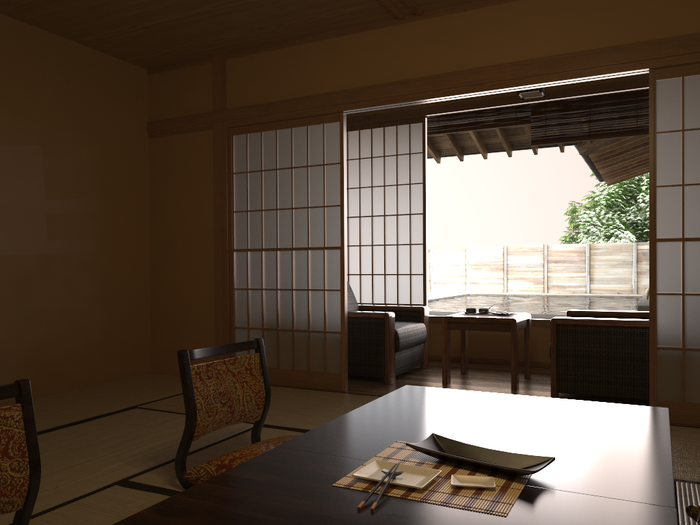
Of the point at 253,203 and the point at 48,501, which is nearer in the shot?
the point at 48,501

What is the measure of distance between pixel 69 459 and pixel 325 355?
6.28 ft

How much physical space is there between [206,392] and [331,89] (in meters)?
2.55

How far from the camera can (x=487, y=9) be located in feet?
12.2

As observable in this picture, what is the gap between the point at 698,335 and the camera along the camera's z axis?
240 inches

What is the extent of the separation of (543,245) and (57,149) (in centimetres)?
884

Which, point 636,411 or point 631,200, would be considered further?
point 631,200

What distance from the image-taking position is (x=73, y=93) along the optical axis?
435 cm

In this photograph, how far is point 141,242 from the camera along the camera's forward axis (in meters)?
4.93

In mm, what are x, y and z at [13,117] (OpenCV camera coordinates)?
(-2192, -1025, 3946)

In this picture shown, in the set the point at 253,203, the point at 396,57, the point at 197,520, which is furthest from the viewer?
the point at 253,203

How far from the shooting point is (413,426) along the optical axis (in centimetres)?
192

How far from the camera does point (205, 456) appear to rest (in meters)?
2.78

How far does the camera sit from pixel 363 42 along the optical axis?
4096 mm

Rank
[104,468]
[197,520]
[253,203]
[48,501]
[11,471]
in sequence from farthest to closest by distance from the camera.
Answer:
1. [253,203]
2. [104,468]
3. [48,501]
4. [11,471]
5. [197,520]

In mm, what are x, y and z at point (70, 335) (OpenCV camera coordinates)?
(-1996, 439, 4331)

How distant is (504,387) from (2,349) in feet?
11.0

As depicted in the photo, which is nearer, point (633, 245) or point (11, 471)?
point (11, 471)

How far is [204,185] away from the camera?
4.73 metres

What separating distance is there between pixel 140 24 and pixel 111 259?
172 centimetres

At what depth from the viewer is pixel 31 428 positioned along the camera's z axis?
5.65 feet

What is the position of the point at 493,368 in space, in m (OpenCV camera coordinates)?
(1.22, 0.79, 5.14)

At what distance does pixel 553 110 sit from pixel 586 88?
0.32 m
